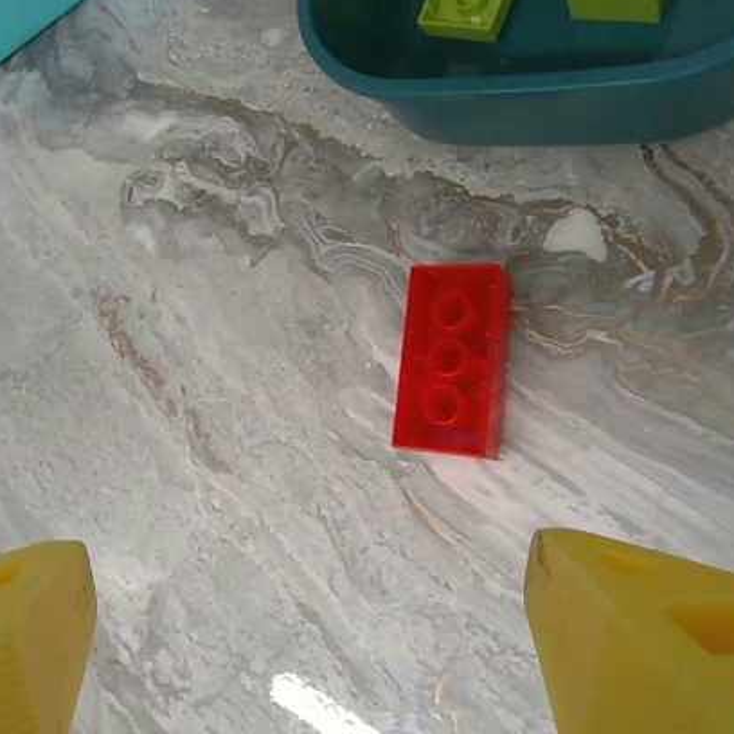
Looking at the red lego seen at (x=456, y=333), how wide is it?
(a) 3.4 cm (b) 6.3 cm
(a)
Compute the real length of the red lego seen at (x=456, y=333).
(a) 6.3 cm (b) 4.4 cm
(a)
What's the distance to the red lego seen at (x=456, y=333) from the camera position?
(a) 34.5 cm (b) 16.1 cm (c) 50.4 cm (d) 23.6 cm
(d)
